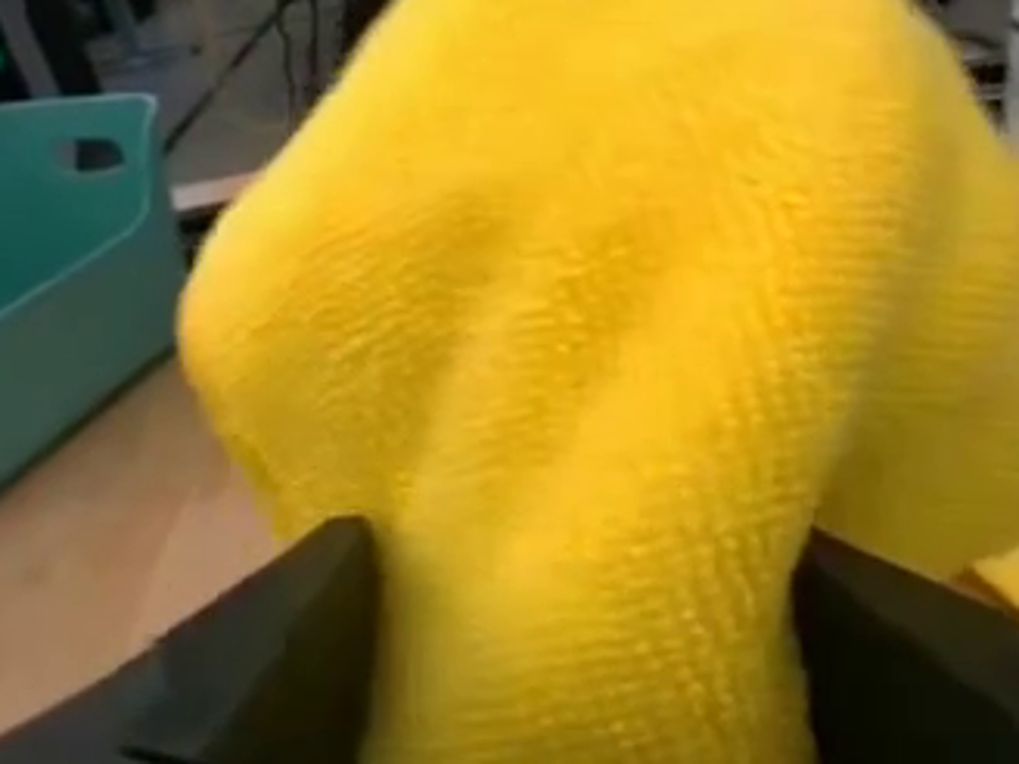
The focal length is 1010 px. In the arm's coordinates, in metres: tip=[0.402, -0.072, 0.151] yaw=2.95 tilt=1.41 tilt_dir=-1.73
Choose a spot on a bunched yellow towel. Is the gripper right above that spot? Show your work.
Bunched yellow towel: pixel (638, 371)
Spot straight below the gripper: (567, 582)
Error right in the picture ≈ 0.011 m
Error up in the picture ≈ -0.004 m
Picture right, in the arm's axes = (cos(yaw), sin(yaw)) = (cos(2.95), sin(2.95)) = (-0.982, 0.190)
Picture up, in the arm's axes = (-sin(yaw), cos(yaw)) = (-0.190, -0.982)
Move = error right × picture right + error up × picture up = 0.011 × (-0.982, 0.190) + (-0.004) × (-0.190, -0.982) = (-0.010, 0.006) m
Target = tip + move = (0.402, -0.072) + (-0.010, 0.006) = (0.392, -0.066) m
Length of the move = √((-0.010)² + 0.006²) = 0.012 m
Lined up (within 0.02 m)? 0.012 < 0.02, so yes
